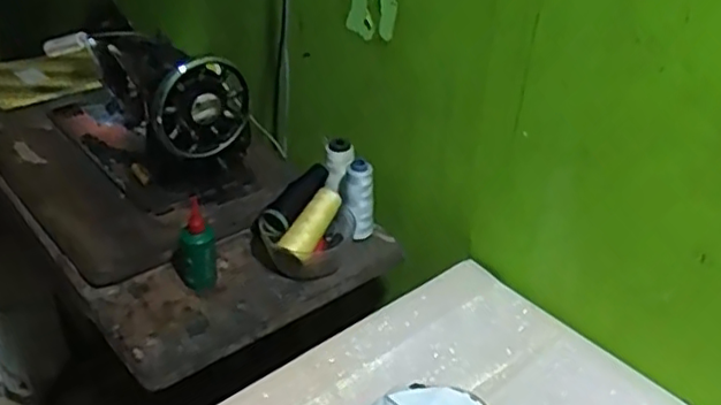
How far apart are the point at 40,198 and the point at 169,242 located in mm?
223

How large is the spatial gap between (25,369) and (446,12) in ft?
4.228

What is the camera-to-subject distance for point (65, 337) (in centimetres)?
157.0

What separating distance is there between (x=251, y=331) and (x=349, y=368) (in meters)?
0.136

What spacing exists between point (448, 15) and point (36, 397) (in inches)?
51.64

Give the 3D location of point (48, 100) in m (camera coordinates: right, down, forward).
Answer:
(-0.545, -0.178, 1.222)

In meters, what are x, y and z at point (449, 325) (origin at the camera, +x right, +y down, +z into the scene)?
(0.105, 0.144, 0.819)

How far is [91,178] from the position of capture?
3.358ft

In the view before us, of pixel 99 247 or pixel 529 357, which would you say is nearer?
pixel 529 357

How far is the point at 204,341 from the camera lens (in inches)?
31.70

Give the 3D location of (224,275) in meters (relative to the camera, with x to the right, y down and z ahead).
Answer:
(-0.179, 0.096, 0.914)

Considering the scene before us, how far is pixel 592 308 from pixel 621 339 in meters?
0.045

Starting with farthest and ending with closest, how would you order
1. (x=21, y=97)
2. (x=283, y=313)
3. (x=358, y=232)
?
(x=21, y=97) → (x=358, y=232) → (x=283, y=313)

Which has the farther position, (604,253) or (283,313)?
(283,313)

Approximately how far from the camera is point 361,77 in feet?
3.279

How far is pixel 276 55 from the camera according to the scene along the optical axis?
1.069 metres

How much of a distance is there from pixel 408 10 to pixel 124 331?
0.514m

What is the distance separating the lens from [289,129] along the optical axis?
114.0 centimetres

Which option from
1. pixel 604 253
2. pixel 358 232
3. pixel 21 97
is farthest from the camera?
pixel 21 97

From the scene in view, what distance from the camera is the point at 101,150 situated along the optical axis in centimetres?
116.4

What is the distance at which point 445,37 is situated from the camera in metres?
0.840

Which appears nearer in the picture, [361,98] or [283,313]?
[283,313]

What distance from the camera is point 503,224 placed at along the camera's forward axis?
859 mm
